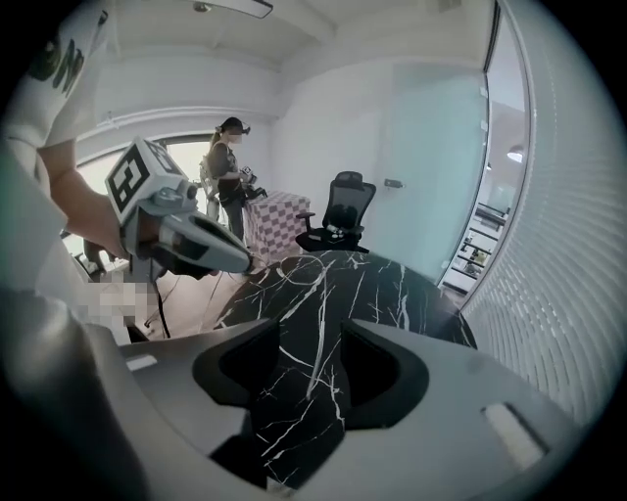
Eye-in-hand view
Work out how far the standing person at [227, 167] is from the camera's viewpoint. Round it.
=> approximately 46 inches
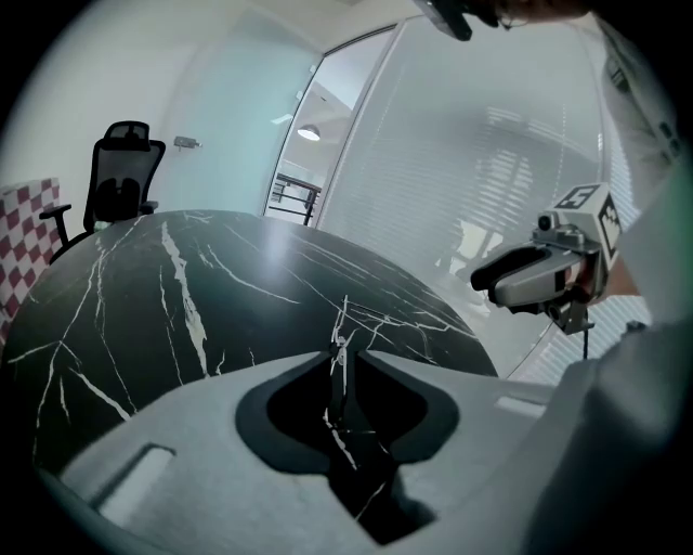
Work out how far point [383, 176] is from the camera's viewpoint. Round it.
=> approximately 25 inches
